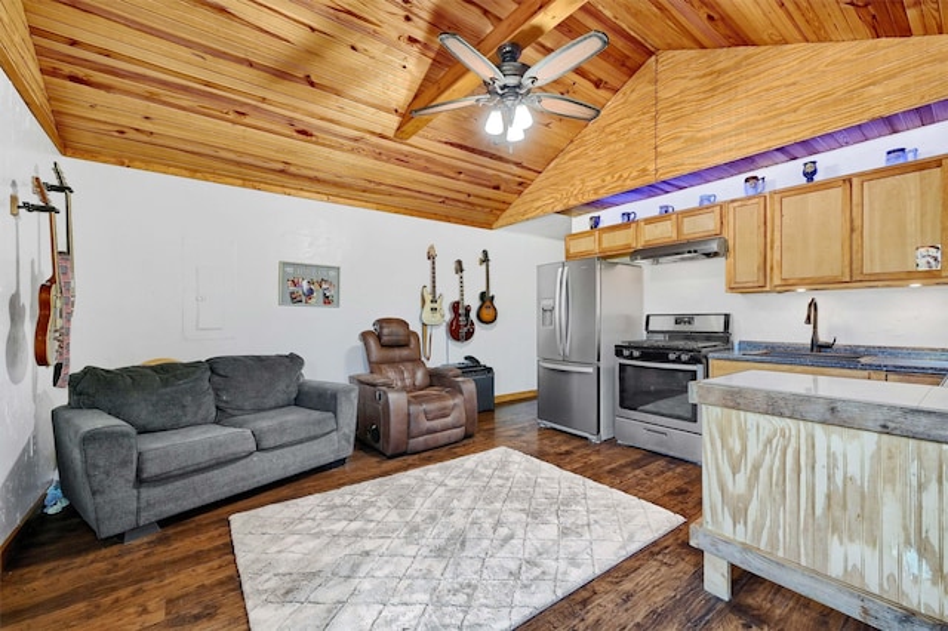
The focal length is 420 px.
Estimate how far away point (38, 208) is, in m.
2.137
